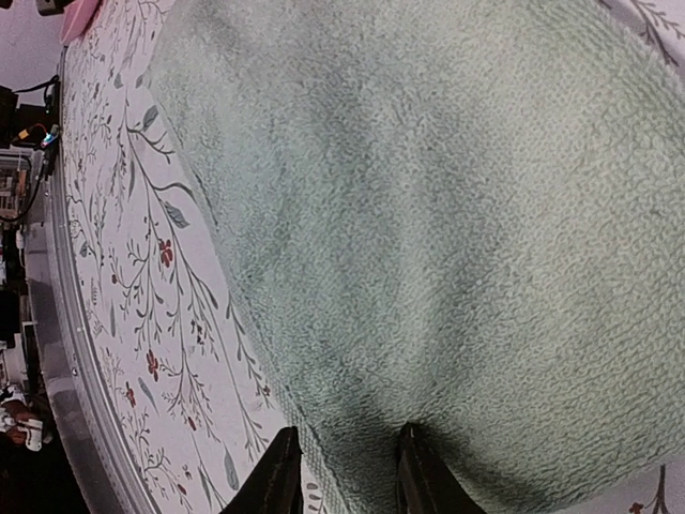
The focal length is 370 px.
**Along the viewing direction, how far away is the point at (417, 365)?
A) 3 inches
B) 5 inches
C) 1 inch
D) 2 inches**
A) 3 inches

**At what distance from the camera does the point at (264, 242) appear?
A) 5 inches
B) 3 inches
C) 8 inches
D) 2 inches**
A) 5 inches

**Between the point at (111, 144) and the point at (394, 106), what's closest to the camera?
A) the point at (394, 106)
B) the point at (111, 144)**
A) the point at (394, 106)

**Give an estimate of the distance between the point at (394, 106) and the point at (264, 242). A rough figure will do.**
2 inches

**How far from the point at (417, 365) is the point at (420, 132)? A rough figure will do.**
2 inches

